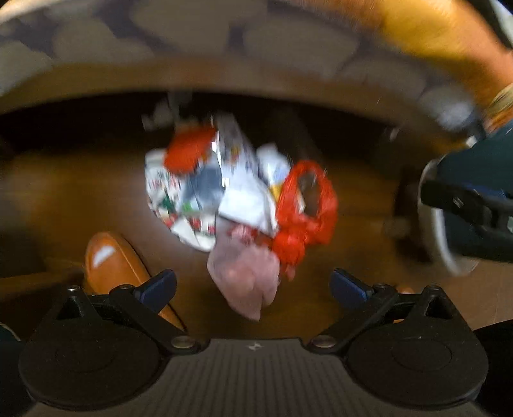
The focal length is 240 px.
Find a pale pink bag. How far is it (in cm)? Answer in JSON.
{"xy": [247, 276], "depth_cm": 37.7}
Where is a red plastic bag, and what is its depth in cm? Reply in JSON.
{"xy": [305, 208], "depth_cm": 40.5}
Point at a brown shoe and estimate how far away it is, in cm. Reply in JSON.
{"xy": [112, 266], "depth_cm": 34.9}
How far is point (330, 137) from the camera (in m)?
0.490
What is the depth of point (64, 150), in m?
0.383
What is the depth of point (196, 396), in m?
0.040
